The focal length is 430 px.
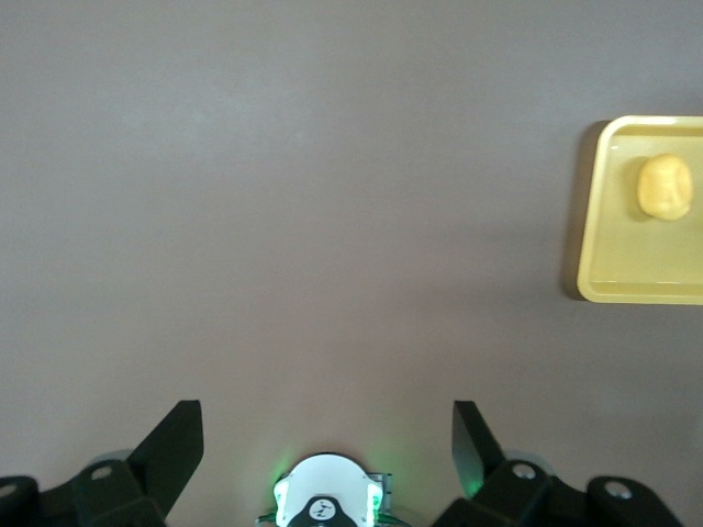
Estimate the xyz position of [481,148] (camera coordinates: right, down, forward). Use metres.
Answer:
(0.178, -0.168, 0.597)

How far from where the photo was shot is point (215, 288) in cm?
66.0

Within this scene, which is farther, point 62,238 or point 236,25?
point 62,238

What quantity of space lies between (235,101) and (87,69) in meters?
0.212

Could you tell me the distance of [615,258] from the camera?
626mm

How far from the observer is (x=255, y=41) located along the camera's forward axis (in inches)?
22.62

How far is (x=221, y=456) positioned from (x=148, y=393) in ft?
0.538

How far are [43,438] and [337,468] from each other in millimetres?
520

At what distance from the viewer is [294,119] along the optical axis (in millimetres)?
597

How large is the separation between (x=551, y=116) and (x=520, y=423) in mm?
476

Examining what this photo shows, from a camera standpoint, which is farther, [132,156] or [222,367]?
[222,367]

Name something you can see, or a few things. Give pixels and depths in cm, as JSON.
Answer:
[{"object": "tray", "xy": [592, 289], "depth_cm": 62.3}, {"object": "potato", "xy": [665, 187], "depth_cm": 55.3}]

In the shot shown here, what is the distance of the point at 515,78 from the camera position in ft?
1.882

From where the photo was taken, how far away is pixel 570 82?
1.877 ft

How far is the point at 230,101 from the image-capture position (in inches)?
23.40

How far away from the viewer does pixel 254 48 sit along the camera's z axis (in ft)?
1.893

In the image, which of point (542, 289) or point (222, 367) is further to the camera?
point (222, 367)

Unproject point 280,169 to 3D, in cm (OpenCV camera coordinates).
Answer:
(-10.7, -14.2, 61.4)
